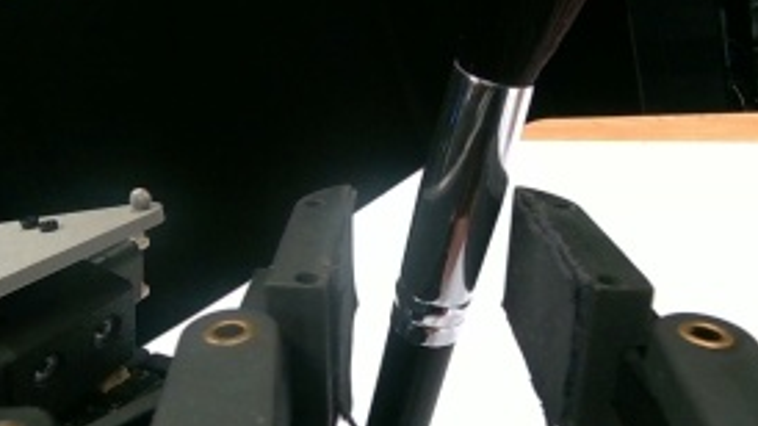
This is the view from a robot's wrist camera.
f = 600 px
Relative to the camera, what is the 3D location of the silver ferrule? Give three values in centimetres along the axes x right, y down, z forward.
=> (1.5, -1.6, 8.6)
